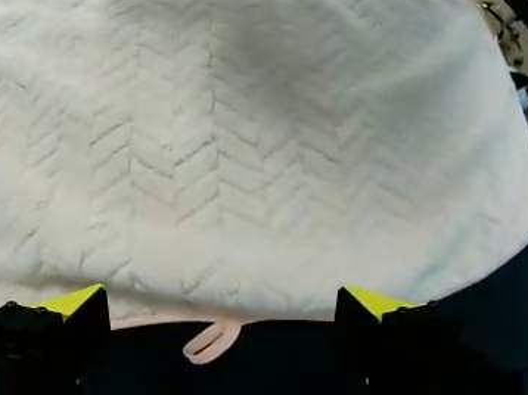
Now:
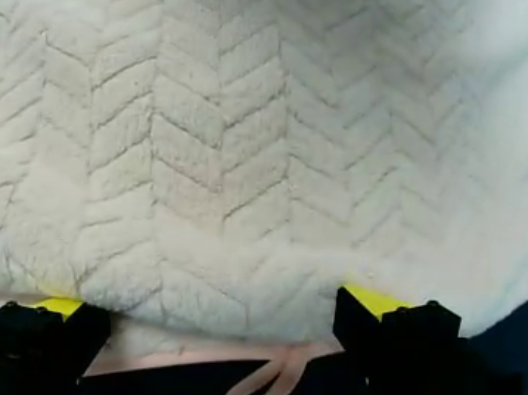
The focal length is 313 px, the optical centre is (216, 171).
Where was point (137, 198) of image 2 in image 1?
[122, 211]
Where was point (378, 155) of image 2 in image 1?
[288, 176]
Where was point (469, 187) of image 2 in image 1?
[379, 195]
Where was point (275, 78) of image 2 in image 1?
[209, 130]
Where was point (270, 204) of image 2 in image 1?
[207, 213]
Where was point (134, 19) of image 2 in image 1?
[117, 93]
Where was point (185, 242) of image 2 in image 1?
[152, 238]
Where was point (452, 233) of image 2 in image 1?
[361, 231]
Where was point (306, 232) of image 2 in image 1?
[232, 231]
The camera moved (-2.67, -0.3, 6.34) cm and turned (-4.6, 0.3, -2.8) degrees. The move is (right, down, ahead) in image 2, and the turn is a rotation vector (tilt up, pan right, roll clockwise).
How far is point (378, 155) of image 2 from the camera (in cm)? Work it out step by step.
In image 1: (288, 176)
Lens distortion: too large to triangulate
Depth by eye ~ 12.0 cm
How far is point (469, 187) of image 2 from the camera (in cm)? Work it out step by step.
In image 1: (379, 195)
Lens distortion: too large to triangulate
Depth by eye ~ 12.4 cm
